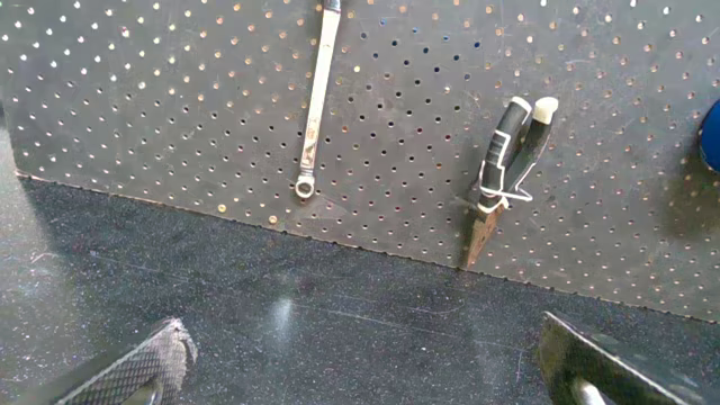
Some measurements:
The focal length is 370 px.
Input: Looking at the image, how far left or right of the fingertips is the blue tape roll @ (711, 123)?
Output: Should be 28.1 centimetres to the right.
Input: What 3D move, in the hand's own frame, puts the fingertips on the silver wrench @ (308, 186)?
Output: The gripper should go 5.7 centimetres to the left, 6.6 centimetres down and 24.5 centimetres forward.
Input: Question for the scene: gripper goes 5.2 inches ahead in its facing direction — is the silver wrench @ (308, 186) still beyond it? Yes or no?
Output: Yes.
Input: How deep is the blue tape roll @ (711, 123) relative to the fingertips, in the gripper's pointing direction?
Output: Still 24.5 centimetres.
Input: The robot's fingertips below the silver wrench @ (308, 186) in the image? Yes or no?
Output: Yes.
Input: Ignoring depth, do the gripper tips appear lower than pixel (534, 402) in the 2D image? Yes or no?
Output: No.
